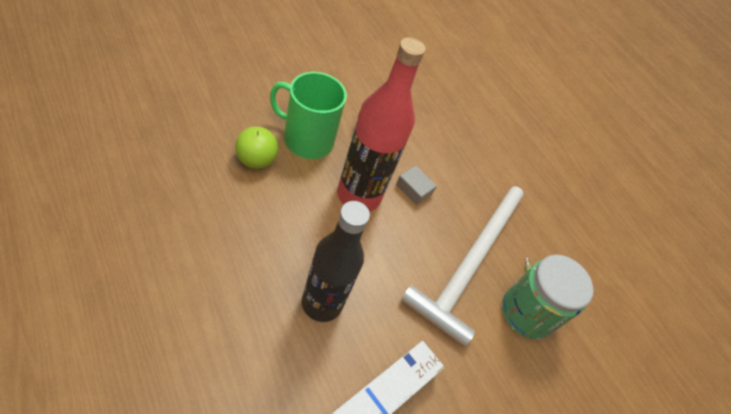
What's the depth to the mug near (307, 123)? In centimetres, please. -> 79.7 centimetres
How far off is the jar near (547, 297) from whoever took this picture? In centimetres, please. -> 68.2 centimetres
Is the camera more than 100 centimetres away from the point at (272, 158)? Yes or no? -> no
